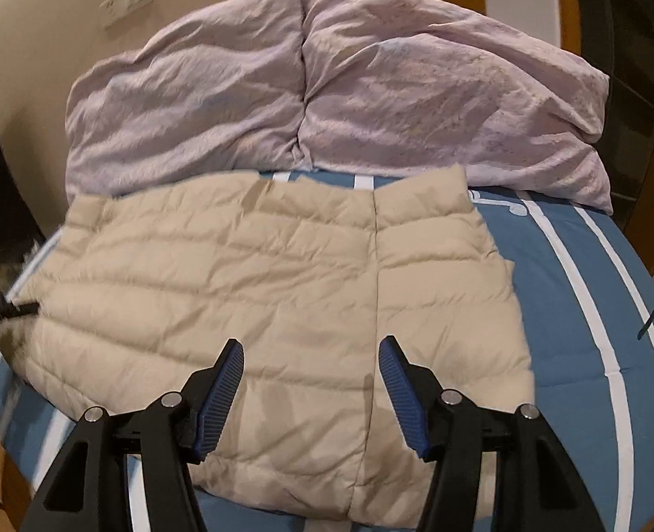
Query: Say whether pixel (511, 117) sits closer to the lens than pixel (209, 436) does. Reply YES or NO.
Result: NO.
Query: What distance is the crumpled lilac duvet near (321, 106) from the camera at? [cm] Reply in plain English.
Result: Maybe 40.5 cm.
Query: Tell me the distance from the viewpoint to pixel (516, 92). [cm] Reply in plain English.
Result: The depth is 27.8 cm.
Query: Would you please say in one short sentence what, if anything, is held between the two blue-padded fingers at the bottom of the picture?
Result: Nothing is held between the two fingers, which are open.
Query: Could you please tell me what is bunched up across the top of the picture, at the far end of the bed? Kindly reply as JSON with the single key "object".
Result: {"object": "crumpled pale lilac bedding"}
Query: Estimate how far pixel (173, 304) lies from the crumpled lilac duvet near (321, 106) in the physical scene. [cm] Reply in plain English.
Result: ~38.3 cm
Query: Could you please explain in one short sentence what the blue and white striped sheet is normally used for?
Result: It is normally used to cover a mattress so that someone can sleep on it comfortably.
